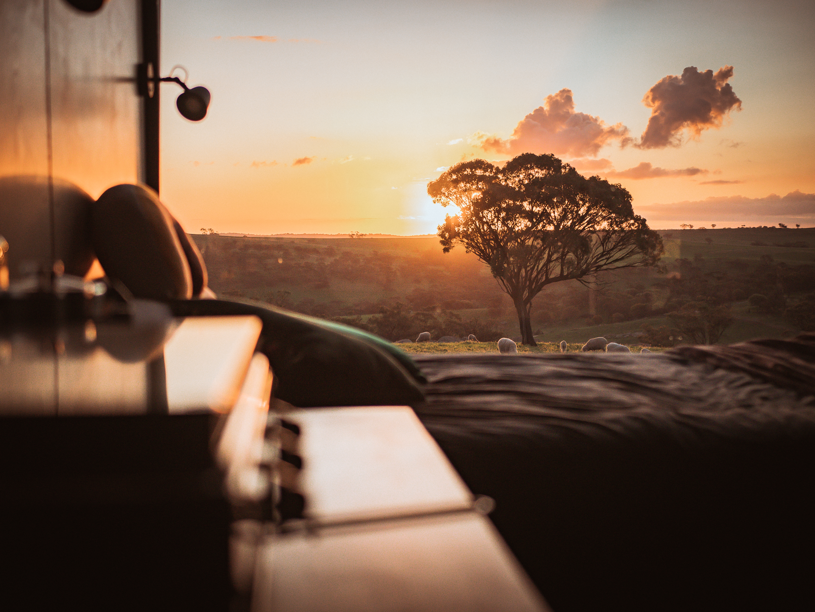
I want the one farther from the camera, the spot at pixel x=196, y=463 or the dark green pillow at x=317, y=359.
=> The dark green pillow at x=317, y=359 lies farther out.
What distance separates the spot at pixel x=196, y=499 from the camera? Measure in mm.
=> Somewhere near 772 millimetres.
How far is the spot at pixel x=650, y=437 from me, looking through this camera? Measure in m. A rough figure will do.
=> The camera is 1.21 metres from the spot at pixel x=650, y=437.
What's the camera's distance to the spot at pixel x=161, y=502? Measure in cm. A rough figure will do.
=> 77 centimetres, roughly.
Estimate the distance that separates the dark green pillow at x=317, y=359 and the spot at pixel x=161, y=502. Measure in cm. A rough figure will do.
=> My estimate is 54 centimetres.
